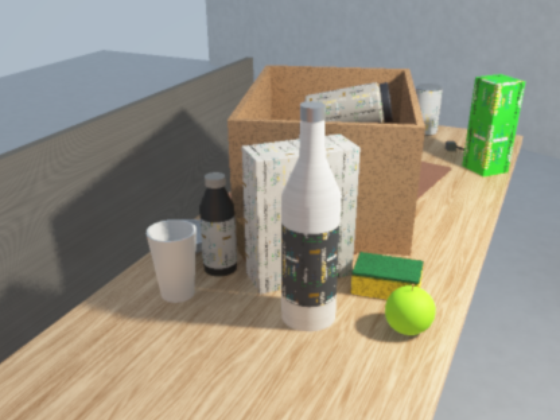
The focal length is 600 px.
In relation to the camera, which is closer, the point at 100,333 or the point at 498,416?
the point at 100,333

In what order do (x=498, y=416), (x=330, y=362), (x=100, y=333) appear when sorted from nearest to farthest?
(x=330, y=362) < (x=100, y=333) < (x=498, y=416)

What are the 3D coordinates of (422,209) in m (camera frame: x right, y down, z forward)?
(0.275, -0.001, 1.160)

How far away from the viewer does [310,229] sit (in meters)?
0.741

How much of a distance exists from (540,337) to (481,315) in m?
0.222

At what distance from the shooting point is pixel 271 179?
0.821 meters

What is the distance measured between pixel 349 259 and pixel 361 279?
6.0 centimetres

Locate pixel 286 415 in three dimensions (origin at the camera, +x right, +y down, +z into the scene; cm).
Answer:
(0.7, 23.2, 66.5)

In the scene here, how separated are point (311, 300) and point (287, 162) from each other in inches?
7.48

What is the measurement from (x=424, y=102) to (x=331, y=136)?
2.336 feet

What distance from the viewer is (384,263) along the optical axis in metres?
0.893

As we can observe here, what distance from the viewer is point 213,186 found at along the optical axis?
2.908ft

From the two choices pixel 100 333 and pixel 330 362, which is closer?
pixel 330 362

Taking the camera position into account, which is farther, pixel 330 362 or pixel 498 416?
pixel 498 416

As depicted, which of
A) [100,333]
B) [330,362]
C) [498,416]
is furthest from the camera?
[498,416]

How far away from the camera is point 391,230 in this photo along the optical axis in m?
0.980

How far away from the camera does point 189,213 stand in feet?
5.354

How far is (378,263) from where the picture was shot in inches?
35.16

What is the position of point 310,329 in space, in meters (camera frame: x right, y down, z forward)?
(0.041, 0.162, 0.805)

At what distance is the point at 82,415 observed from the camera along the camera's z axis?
0.668 meters

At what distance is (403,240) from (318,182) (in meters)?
0.311

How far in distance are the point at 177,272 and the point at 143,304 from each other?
0.076m

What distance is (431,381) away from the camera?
714mm
